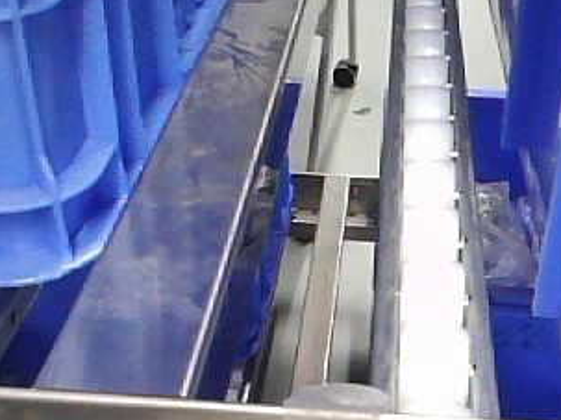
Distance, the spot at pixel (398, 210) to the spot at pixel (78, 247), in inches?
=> The spot at pixel (78, 247) lies at a distance from the spot at pixel (398, 210) of about 4.3 in.
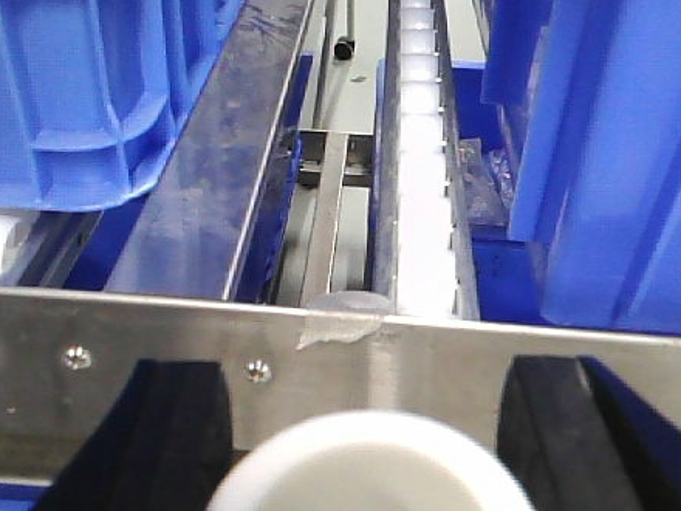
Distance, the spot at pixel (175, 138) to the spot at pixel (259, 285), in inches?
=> The spot at pixel (259, 285) lies at a distance from the spot at pixel (175, 138) of about 2.9 in.
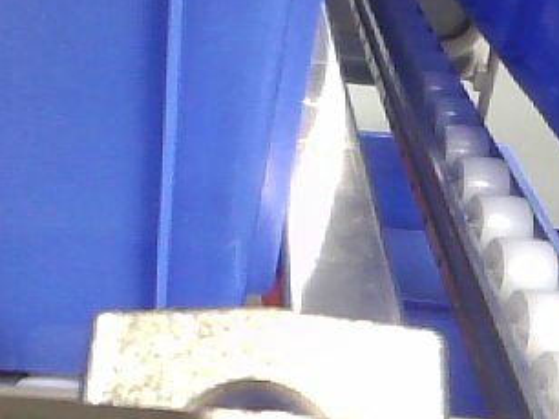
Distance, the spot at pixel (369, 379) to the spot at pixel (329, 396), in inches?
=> The spot at pixel (329, 396) lies at a distance from the spot at pixel (369, 379) of about 0.4 in.
